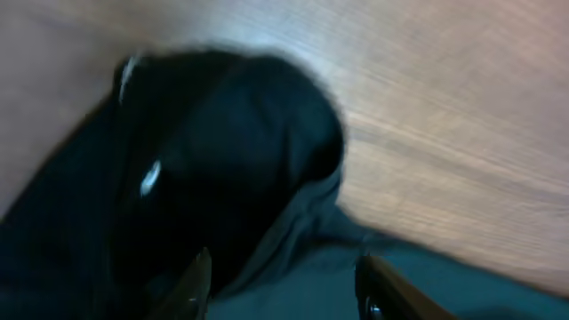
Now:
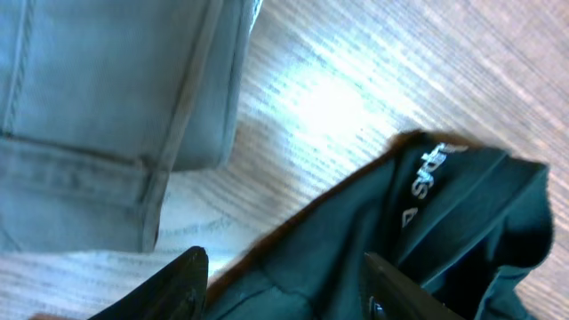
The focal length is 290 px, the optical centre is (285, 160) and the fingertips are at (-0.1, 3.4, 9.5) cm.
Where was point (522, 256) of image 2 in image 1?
[321, 167]
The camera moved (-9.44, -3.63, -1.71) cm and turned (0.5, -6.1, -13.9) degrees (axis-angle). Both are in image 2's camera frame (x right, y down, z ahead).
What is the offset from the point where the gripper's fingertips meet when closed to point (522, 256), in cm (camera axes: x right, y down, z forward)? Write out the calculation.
Match in image 1: (321, 167)
Lens distortion: small
With the camera's turn undone = (321, 167) rotated by (-0.5, 6.1, 13.9) degrees = (349, 182)
Disparity in x = 349 - 522 = -173 px
Pixels from centre = 349 - 285 = 64 px
Depth = (focal length * move right - pixels from centre * move ahead) / disparity = (290 * (-9.44) - 64 * (-1.71)) / (-173) = (-2737.6 - (-109.44)) / (-173) = -2628.16 / (-173) = 15.2 cm
Right of the camera ~ 12.6 cm
Down from the camera ~ 5.1 cm
From the fingertips = (right, down, depth) - fingertips = (12.6, 5.1, 15.2) - (-0.1, 3.4, 9.5) = (12.7, 1.7, 5.7) cm
Would closing now pinch that exact spot? no
